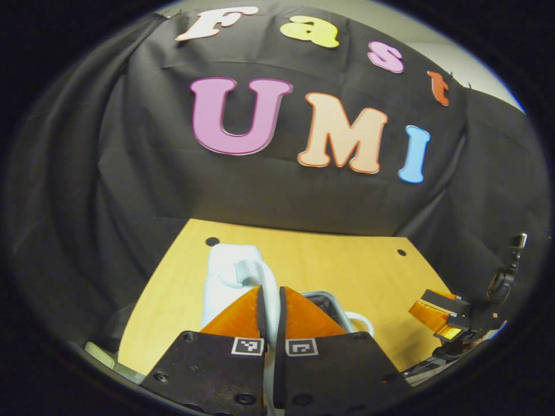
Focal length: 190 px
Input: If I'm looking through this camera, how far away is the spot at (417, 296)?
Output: 17.8 inches
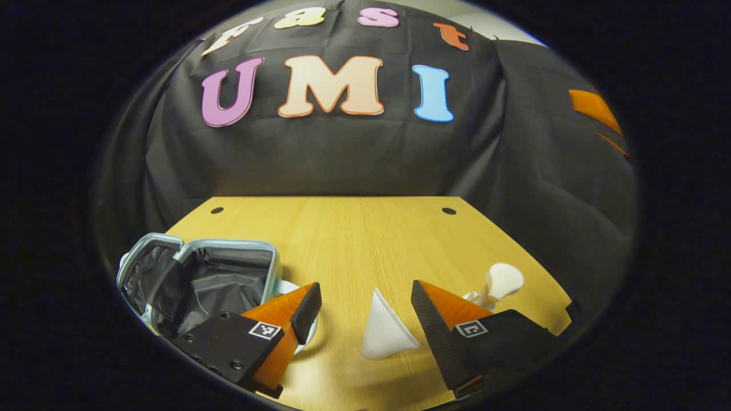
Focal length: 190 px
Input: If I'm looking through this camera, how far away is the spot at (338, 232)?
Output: 17.4 inches
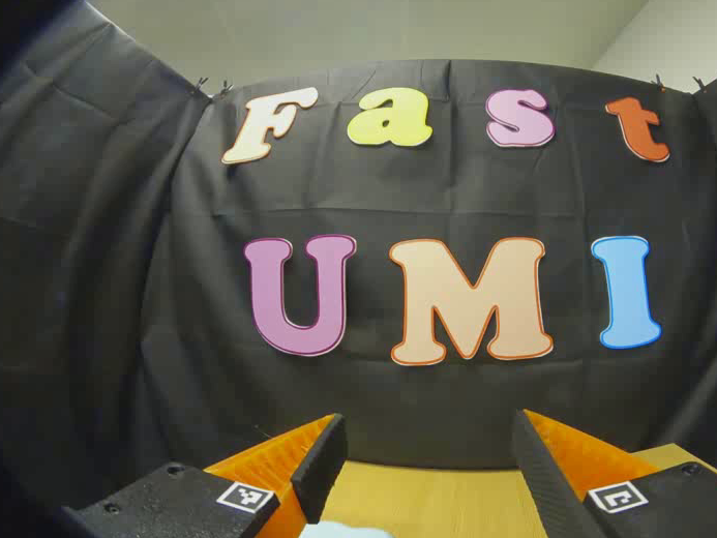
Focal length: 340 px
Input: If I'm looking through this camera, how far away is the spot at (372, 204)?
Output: 29.2 inches
